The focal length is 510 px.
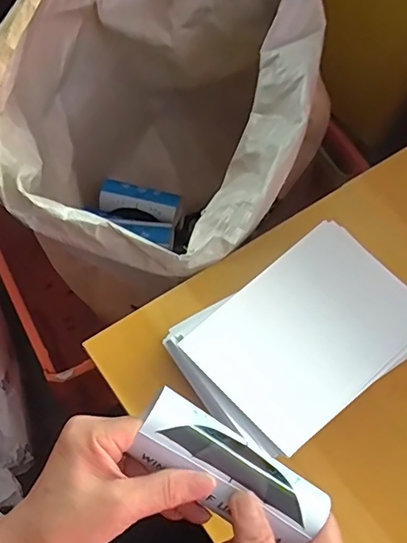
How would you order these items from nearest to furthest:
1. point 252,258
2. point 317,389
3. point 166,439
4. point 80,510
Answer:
point 80,510, point 166,439, point 317,389, point 252,258

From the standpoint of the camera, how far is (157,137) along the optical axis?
885 millimetres

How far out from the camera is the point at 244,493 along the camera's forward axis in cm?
27.9

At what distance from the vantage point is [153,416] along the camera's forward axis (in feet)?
0.93

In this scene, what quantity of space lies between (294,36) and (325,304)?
0.31m

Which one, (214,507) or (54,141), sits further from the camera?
(54,141)

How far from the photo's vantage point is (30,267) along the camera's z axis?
3.399ft

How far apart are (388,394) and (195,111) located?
0.59m

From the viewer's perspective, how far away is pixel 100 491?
257mm

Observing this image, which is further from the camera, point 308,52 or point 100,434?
point 308,52

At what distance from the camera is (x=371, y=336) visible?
17.06 inches

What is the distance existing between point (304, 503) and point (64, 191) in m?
0.56

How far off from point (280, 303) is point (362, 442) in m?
0.14

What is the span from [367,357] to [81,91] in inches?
22.40

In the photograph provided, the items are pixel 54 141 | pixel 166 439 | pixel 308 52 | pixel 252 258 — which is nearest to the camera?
pixel 166 439

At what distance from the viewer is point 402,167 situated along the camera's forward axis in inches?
22.28

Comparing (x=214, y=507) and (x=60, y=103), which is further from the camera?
(x=60, y=103)

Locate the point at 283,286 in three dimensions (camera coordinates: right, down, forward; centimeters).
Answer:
(6.5, 1.5, 44.5)

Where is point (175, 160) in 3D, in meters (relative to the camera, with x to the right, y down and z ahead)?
(-0.052, -0.182, 0.913)

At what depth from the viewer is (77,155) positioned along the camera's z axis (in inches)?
32.75

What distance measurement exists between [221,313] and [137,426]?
0.16m

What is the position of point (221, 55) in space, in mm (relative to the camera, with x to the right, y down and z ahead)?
(17, -267, 717)

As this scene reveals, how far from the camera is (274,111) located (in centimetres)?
58.4
